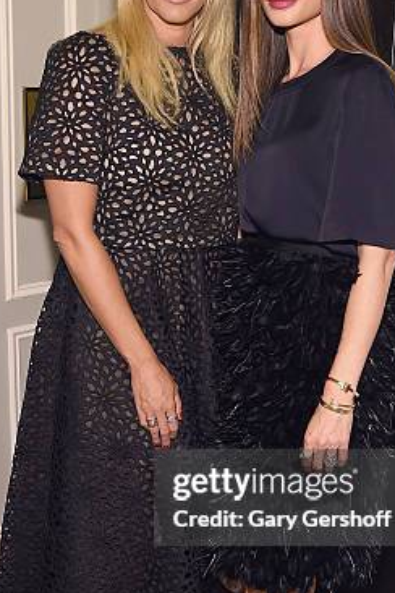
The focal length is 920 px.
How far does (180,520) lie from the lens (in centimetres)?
199

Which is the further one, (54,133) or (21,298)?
(21,298)

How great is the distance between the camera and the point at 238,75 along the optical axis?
6.69ft

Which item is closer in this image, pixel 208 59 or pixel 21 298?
pixel 208 59

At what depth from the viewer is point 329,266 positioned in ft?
5.86

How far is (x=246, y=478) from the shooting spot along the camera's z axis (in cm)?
192

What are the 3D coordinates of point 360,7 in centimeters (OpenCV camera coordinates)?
(31, -55, 175)

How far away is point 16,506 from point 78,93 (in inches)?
37.8

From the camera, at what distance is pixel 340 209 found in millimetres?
1705

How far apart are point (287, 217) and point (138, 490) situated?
67cm

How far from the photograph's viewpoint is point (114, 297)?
6.10ft

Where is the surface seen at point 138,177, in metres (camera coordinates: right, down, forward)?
(-0.12, -0.24, 1.90)

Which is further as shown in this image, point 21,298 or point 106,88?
point 21,298

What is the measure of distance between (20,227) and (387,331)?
1385mm

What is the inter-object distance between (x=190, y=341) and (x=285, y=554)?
496mm

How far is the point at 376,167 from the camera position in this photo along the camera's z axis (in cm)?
169

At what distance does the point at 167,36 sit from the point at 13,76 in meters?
0.89

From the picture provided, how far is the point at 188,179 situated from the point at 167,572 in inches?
33.8

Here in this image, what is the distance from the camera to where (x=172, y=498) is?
6.51 ft

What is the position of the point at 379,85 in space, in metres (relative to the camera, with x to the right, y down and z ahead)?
(0.34, -0.39, 1.71)

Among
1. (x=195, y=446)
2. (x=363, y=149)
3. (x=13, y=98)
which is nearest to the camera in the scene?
(x=363, y=149)

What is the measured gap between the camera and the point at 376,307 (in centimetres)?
174

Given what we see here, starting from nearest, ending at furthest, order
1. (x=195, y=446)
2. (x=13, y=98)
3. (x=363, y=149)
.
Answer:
(x=363, y=149) → (x=195, y=446) → (x=13, y=98)
